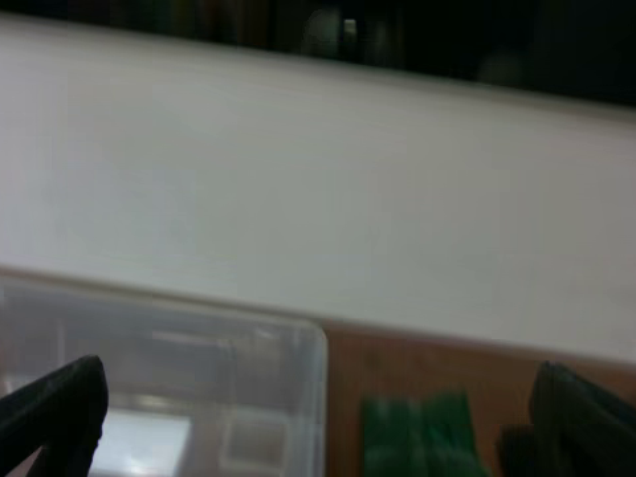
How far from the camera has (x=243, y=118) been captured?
59.0 centimetres

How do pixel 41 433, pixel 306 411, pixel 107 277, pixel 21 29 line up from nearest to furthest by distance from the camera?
pixel 41 433, pixel 306 411, pixel 21 29, pixel 107 277

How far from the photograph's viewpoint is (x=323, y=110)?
0.58 m

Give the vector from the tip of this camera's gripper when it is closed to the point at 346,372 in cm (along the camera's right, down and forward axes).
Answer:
(4.1, 15.5, 51.3)

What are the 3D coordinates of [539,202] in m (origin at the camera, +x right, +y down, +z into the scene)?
(0.316, -0.052, 0.609)

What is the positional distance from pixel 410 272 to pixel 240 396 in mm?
313

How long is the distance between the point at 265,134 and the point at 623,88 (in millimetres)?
495

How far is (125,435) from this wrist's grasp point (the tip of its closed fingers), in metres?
0.47

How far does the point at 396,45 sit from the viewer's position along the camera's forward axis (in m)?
0.57

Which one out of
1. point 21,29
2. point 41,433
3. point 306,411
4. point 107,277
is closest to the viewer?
point 41,433

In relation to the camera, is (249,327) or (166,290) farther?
(166,290)

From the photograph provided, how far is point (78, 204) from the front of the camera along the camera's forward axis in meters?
0.66

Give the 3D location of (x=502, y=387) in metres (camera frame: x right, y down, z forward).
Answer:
(0.268, 0.216, 0.620)

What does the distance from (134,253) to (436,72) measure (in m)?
0.53

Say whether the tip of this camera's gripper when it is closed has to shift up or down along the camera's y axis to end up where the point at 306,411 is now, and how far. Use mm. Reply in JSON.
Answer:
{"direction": "down", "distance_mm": 142}

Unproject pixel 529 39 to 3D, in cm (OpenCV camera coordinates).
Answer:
(28.1, -26.5, 56.5)

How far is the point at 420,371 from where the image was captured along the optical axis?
24.82 inches

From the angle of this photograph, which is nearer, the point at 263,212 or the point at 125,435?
the point at 125,435

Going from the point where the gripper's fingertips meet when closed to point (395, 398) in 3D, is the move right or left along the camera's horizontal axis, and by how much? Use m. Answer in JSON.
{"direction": "right", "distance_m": 0.104}

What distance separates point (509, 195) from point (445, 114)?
151 mm

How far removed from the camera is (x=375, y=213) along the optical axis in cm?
63.2

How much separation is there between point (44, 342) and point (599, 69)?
78.2 cm

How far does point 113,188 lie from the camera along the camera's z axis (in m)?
0.65

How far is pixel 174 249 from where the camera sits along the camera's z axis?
67.9 cm

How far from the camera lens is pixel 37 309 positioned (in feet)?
1.55

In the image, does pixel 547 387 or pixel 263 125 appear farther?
pixel 263 125

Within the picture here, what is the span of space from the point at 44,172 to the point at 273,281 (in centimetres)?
38.5
